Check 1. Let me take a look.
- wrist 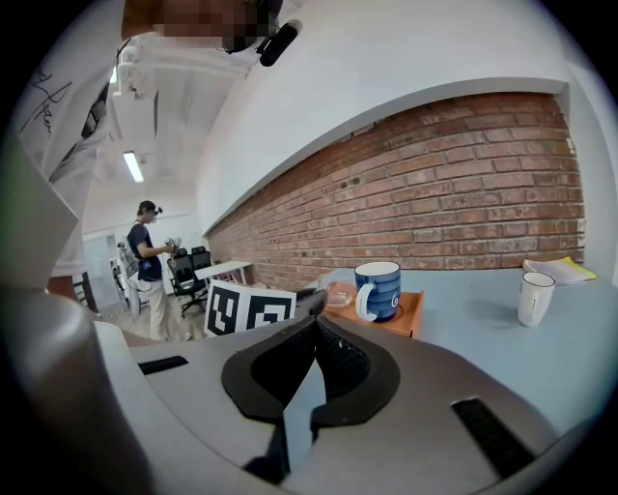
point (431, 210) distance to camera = 18.4 in.
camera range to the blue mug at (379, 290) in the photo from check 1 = 8.0 in.
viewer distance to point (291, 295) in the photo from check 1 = 6.2 in.
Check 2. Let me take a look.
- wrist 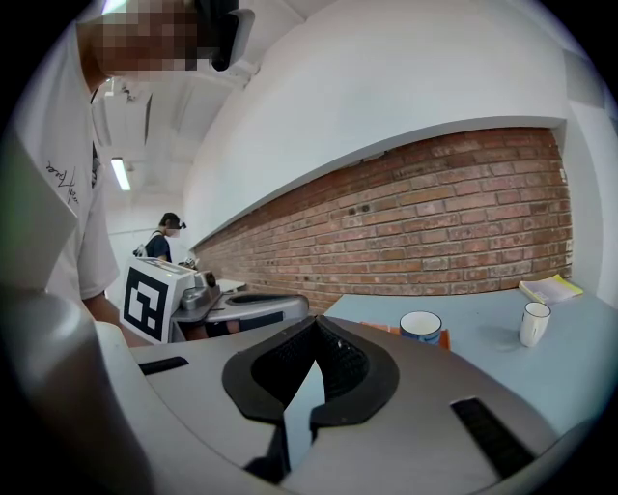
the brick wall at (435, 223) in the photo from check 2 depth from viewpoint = 19.3 in.
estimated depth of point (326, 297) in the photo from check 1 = 10.8 in.
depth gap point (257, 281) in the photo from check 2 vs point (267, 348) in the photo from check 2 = 49.8 in.
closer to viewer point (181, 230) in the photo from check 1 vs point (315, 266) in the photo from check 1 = Point (315, 266) in the photo from check 1.
